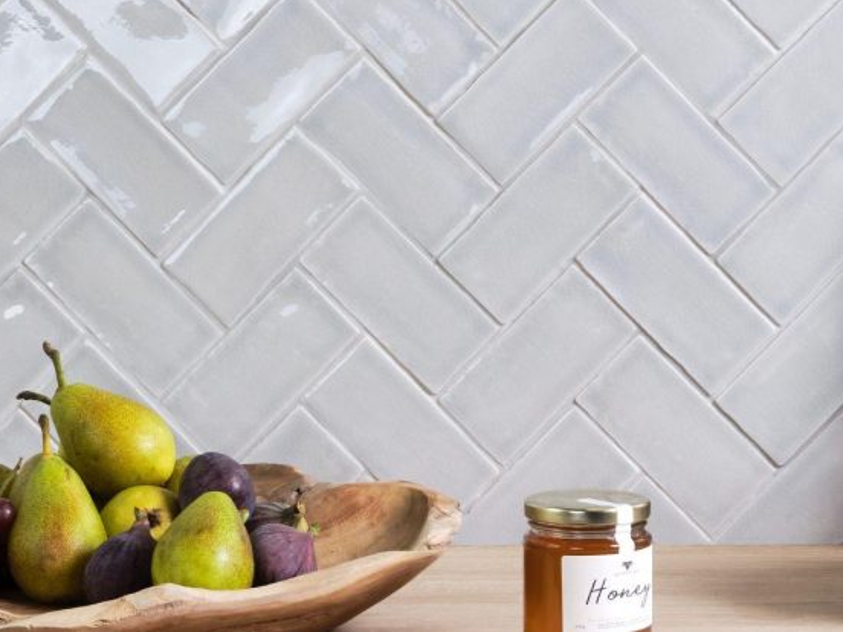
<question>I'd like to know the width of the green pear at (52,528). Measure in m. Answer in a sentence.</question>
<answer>It's about 0.06 metres across.</answer>
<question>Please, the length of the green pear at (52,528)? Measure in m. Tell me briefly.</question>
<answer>Best guess, 0.12 metres.</answer>
